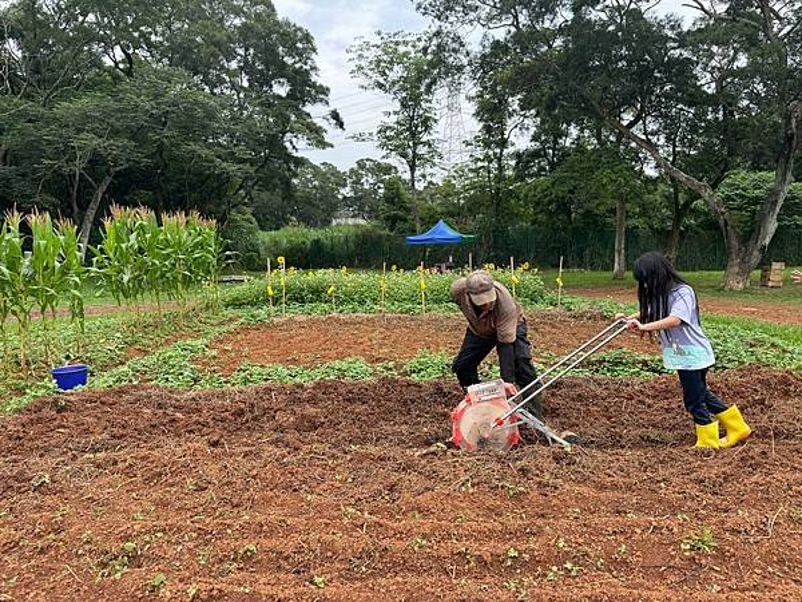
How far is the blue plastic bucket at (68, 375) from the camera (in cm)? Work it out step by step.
Endpoints: (51, 375), (89, 375)
Physical size ≈ 33.3 cm
Size in pixels = 89 - 51 = 38 px
Focal length ≈ 630 px
Distance = focal length · physical size / size in pixels = 630 · 33.3 / 38 = 552.1 cm
